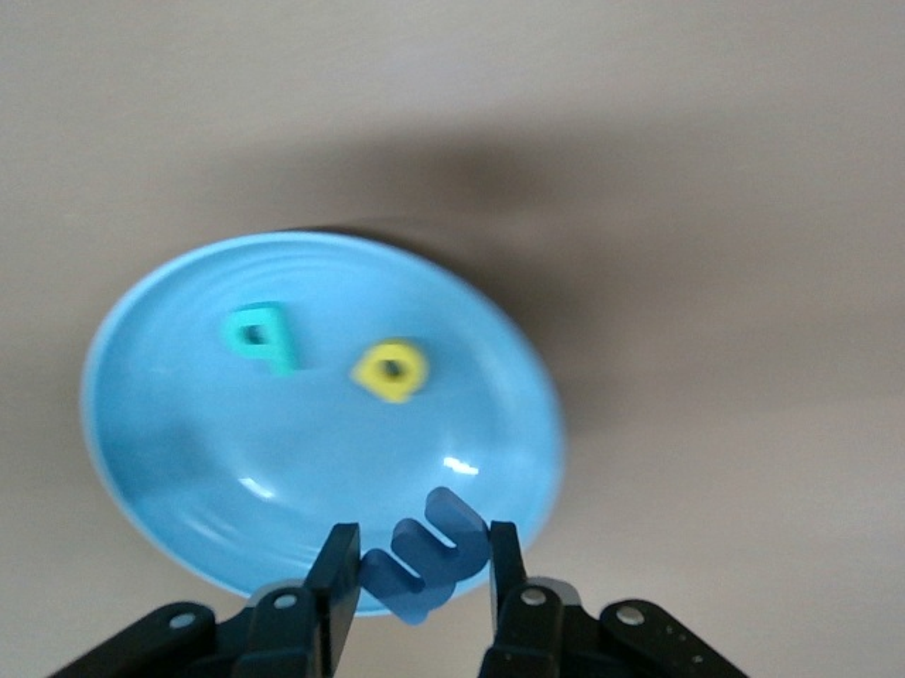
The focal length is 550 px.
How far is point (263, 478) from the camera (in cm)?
26.3
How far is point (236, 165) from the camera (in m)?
0.203
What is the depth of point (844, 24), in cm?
18.1
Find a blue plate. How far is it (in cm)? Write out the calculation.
Position in the image: (249, 427)
Endpoints: (89, 444), (539, 361)
Apparent size = √((539 - 89)² + (444 - 361)²) = 458 px
Real size ≈ 18.9 cm
Depth = focal length × real size / apparent size = 550 × 18.9 / 458 = 22.7 cm
